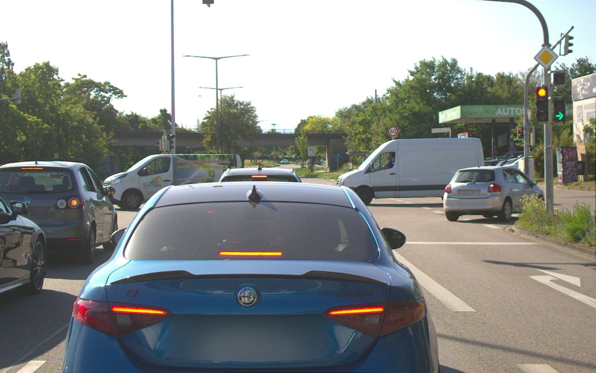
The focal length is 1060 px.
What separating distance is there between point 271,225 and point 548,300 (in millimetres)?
8001

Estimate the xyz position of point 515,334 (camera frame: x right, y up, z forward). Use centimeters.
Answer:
(202, -139, 979)

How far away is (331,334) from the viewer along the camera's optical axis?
15.3 ft

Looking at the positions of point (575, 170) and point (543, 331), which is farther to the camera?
point (575, 170)

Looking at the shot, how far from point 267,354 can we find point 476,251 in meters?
15.3

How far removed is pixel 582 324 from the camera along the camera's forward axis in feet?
34.8

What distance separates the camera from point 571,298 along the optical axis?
1252 cm

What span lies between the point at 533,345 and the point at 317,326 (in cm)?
504

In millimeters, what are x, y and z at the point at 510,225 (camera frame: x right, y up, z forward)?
(5437, -1082, 26917)

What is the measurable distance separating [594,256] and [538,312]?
7493mm

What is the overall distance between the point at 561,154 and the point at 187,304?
60015 millimetres

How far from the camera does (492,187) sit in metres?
28.2

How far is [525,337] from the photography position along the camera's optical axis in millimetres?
9638

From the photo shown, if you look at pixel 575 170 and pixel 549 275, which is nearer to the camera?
pixel 549 275

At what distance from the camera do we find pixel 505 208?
28.1 meters

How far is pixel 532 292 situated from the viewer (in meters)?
13.2

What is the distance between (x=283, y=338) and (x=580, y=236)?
52.6ft

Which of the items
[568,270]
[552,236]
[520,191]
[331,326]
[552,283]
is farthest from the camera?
[520,191]

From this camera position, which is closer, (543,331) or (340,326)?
(340,326)

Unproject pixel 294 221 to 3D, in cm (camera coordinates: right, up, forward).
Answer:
(-1, -19, 521)

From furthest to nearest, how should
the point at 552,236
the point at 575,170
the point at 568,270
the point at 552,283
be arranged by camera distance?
the point at 575,170 > the point at 552,236 > the point at 568,270 > the point at 552,283

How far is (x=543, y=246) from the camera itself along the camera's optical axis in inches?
812

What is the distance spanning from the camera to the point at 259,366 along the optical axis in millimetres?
4628
